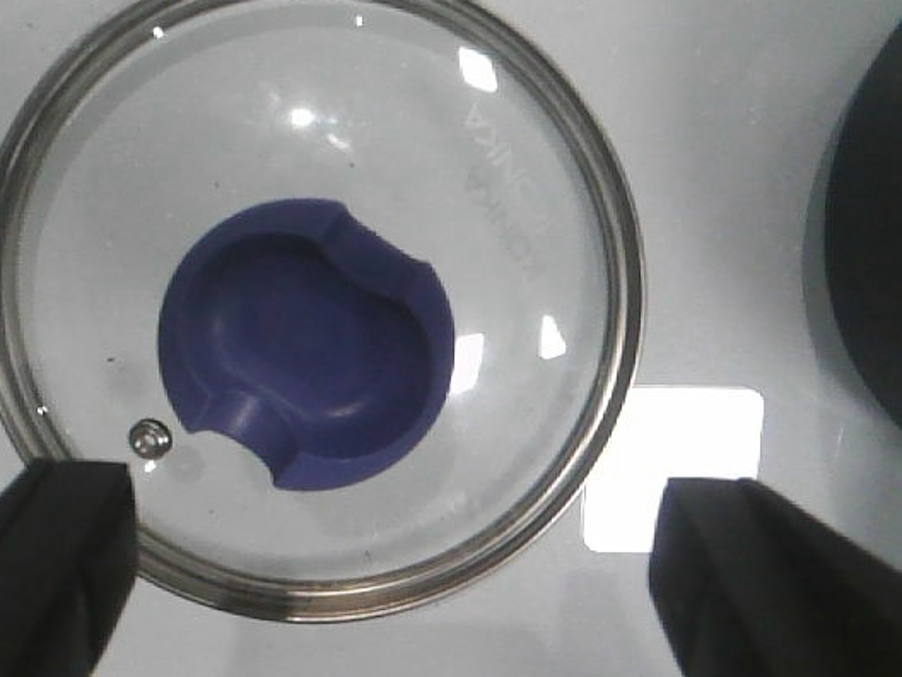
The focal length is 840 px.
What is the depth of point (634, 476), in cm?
24.8
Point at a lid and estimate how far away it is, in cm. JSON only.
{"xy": [310, 265], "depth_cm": 17.9}
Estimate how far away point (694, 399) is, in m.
0.245
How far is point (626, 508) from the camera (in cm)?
24.9
